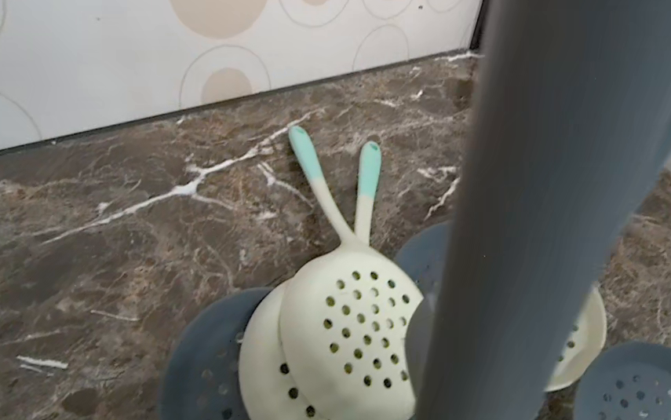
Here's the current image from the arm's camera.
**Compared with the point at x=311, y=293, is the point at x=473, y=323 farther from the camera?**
No.

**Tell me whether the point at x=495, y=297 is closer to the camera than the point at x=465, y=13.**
Yes.

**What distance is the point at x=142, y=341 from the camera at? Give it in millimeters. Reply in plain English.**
Looks like 351 mm.

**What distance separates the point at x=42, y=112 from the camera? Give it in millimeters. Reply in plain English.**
Around 509 mm.

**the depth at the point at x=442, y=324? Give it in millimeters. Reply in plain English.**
I'd estimate 71 mm.

